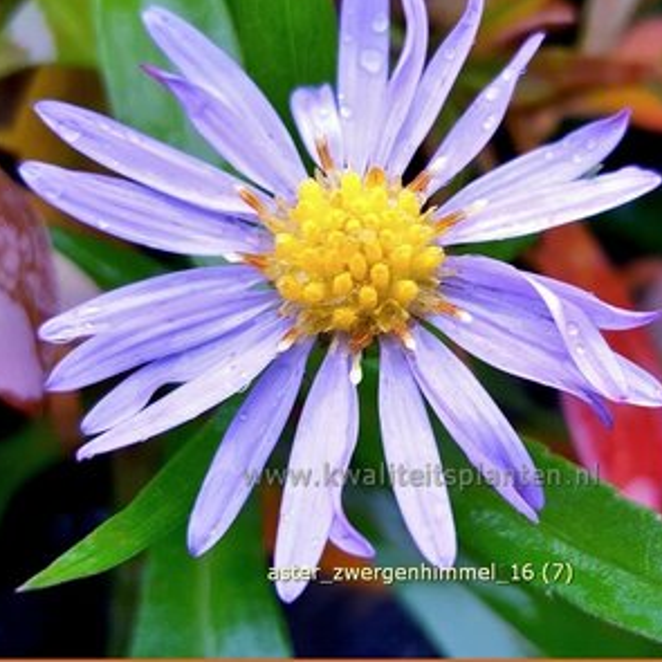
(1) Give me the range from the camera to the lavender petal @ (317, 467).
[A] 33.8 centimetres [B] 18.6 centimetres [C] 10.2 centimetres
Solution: C
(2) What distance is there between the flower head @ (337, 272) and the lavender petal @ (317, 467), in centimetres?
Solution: 1.2 centimetres.
